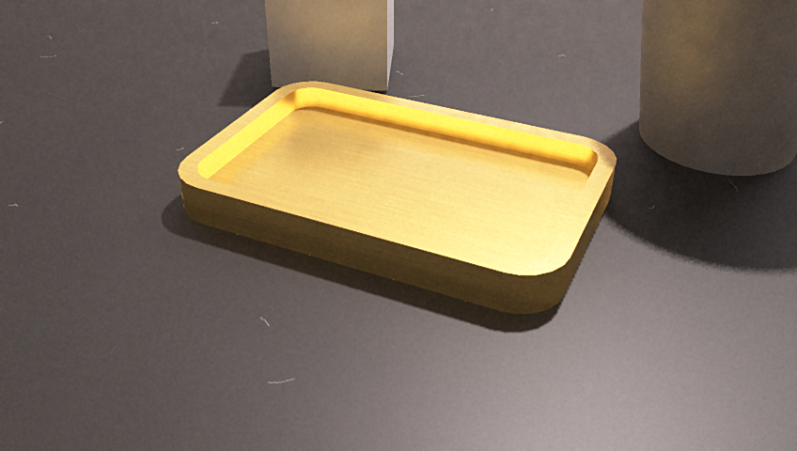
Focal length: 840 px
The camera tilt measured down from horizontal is 34°.
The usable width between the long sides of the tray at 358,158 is 74 millimetres.
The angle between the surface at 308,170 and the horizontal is 0°.
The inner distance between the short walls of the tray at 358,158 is 119 millimetres.
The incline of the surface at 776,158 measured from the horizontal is 82°.
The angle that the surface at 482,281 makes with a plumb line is 0°.
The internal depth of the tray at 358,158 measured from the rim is 8 millimetres.
